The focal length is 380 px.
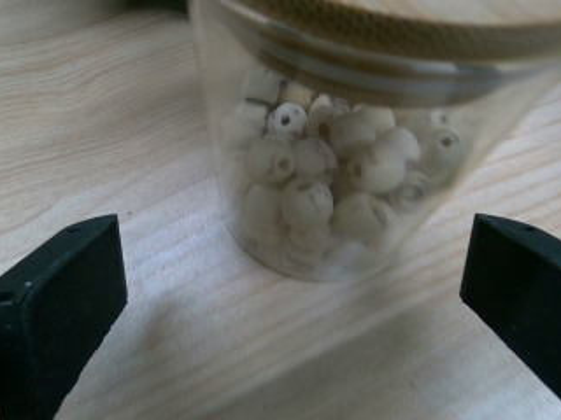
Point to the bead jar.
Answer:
(339,175)

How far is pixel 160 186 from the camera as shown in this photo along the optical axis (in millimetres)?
126

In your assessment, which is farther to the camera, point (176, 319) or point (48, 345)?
point (176, 319)

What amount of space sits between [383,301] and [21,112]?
0.473 ft

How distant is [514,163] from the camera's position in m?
0.140

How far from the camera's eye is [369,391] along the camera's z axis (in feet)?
0.339

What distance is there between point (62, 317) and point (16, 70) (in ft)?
0.424

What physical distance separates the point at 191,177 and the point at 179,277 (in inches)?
1.38

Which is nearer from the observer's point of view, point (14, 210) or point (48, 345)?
point (48, 345)

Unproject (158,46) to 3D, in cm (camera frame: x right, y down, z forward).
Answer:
(-5.1, -6.9, 15.5)

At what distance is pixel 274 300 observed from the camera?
0.112 meters

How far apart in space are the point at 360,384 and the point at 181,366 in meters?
0.049

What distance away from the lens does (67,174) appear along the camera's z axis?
0.125 m

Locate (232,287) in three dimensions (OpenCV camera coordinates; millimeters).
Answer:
(-15, 23, 113)

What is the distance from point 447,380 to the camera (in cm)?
10.5

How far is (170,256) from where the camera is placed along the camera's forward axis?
116mm

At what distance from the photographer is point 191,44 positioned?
15.7cm

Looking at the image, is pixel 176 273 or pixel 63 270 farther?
pixel 176 273
